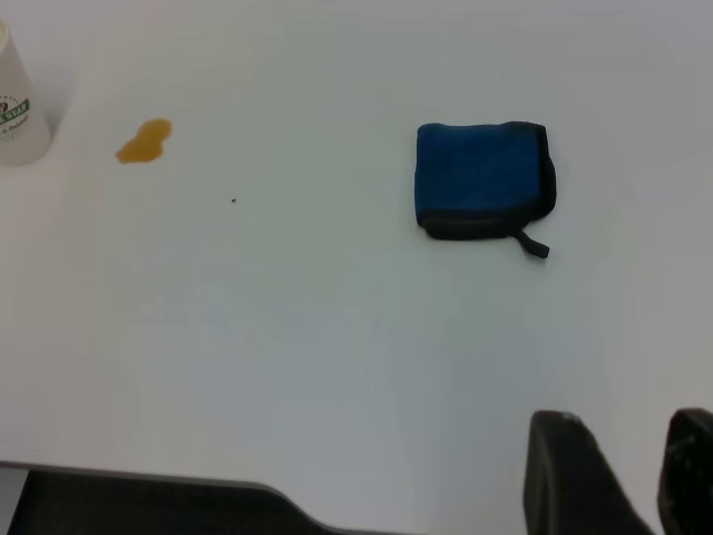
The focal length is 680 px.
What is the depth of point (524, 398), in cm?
48.7
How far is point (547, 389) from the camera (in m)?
0.49
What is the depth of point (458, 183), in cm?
57.7
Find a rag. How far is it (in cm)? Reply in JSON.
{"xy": [481, 180], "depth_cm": 57.6}
